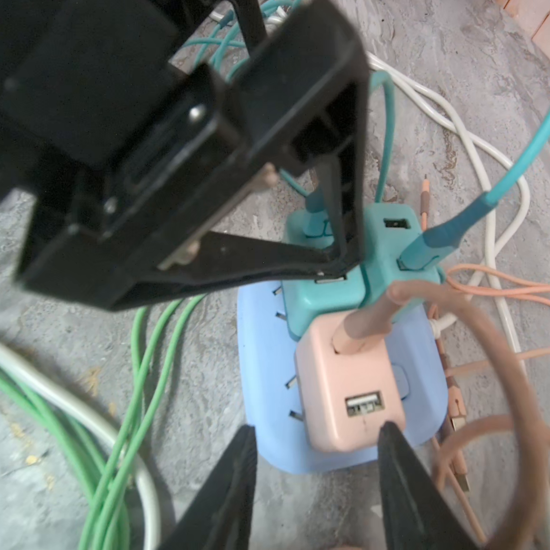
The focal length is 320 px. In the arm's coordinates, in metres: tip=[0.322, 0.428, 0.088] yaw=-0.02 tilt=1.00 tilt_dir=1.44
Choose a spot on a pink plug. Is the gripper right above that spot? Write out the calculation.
Pink plug: at (346, 374)
Spot straight below the gripper: (297, 444)
Error right in the image ≈ 0.014 m
Error up in the image ≈ 0.019 m
Image right, in the arm's axes = (cos(yaw), sin(yaw)) = (cos(-0.02), sin(-0.02)) = (1.000, -0.020)
Image up, in the arm's axes = (-sin(yaw), cos(yaw)) = (0.020, 1.000)
Move = error right * image right + error up * image up = 0.014 * (1.000, -0.020) + 0.019 * (0.020, 1.000) = (0.014, 0.019) m
Target = tip + move = (0.322, 0.428) + (0.014, 0.019) = (0.336, 0.447) m
Length of the move = sqrt(0.014^2 + 0.019^2) = 0.024 m
Lined up (within 0.02 m)? 0.024 >= 0.02, so no
